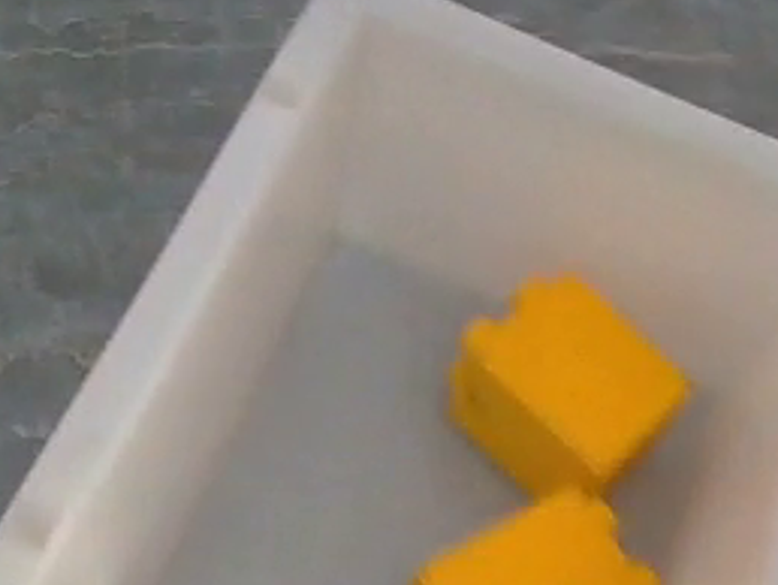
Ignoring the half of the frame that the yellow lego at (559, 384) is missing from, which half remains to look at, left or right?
right
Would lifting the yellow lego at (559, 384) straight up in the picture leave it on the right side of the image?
yes
